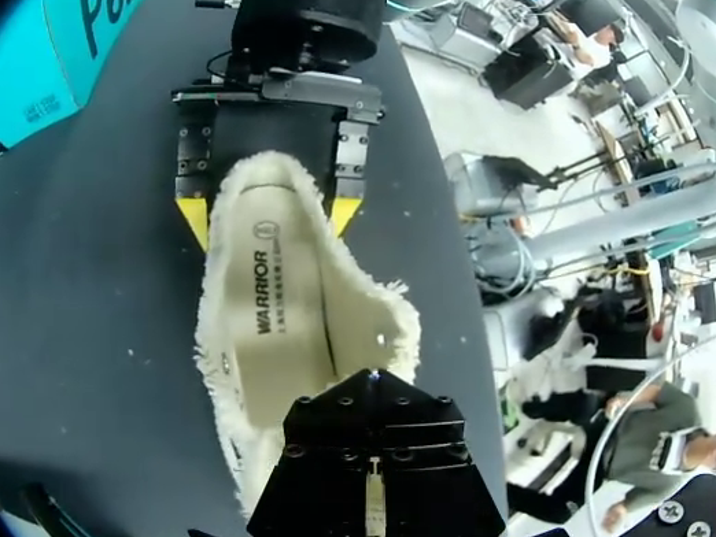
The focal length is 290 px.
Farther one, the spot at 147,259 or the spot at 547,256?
The spot at 547,256.
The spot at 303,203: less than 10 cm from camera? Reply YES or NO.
NO.
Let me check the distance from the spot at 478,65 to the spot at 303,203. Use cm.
Approx. 208.8 cm.
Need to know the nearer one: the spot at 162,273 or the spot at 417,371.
The spot at 162,273.
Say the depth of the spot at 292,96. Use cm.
Approx. 13.9 cm.
